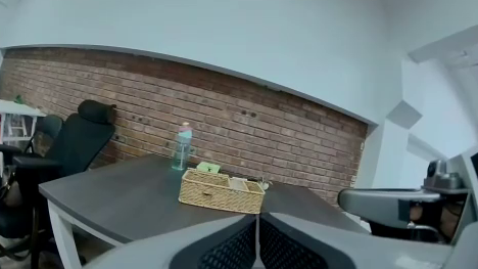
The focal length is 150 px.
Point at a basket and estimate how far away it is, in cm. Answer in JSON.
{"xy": [222, 191], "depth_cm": 52.5}
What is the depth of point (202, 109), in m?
1.050
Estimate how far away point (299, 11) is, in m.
1.022
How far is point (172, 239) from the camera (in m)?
0.066
